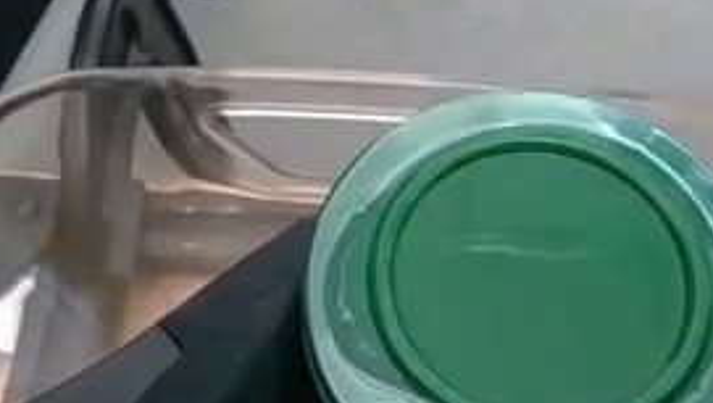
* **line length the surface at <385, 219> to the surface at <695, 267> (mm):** 29
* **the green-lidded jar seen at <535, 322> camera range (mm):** 76
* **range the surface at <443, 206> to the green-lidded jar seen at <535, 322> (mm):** 14
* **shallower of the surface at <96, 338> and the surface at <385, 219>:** surface at <385, 219>
